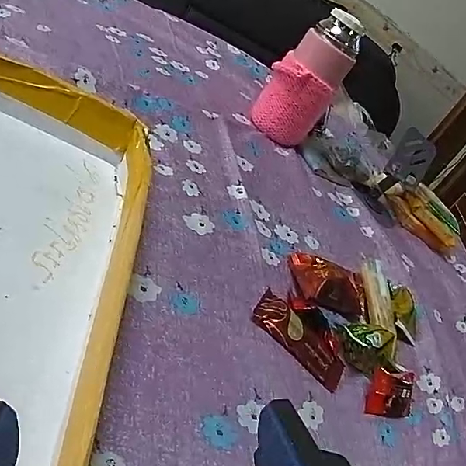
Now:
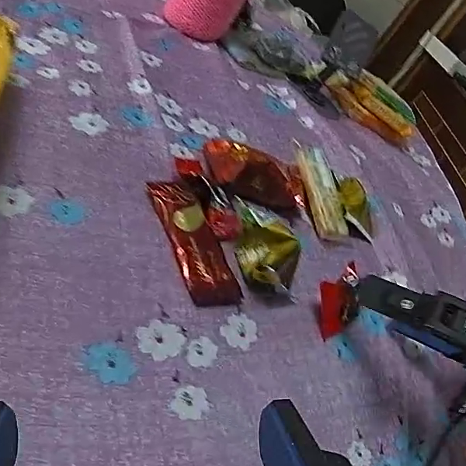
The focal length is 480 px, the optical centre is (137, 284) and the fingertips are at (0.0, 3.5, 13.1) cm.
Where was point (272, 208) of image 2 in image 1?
[341, 314]
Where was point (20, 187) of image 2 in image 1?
[149, 277]
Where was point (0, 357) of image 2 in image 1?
[139, 419]
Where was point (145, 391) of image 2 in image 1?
[243, 456]
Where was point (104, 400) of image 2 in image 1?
[214, 460]
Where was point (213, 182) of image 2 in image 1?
[300, 294]
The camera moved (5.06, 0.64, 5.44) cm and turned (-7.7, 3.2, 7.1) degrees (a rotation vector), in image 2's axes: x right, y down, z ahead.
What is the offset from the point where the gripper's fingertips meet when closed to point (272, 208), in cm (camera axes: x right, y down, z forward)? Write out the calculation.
In image 1: (341, 314)
Lens distortion: too large to triangulate
Estimated depth: about 34.1 cm
Right of the camera: about 10.0 cm
Down from the camera: about -5.6 cm
From the fingertips = (right, down, depth) - fingertips = (10.0, -5.6, 34.1) - (0.0, 3.5, 13.1) = (10.0, -9.1, 21.0) cm
Between the fingers? no
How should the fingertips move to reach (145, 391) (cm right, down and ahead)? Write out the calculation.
In image 1: (243, 456)
Lens distortion: too large to triangulate
Estimated depth: about 20.8 cm
Right of the camera = (x - centre x) * depth / focal length = (145 - 137) * 20.8 / 480 = 0.3 cm
Down from the camera = (y - centre y) * depth / focal length = (391 - 284) * 20.8 / 480 = 4.6 cm
From the fingertips = (right, down, depth) - fingertips = (0.3, 4.6, 20.8) - (0.0, 3.5, 13.1) = (0.3, 1.1, 7.7) cm
Between the fingers? no
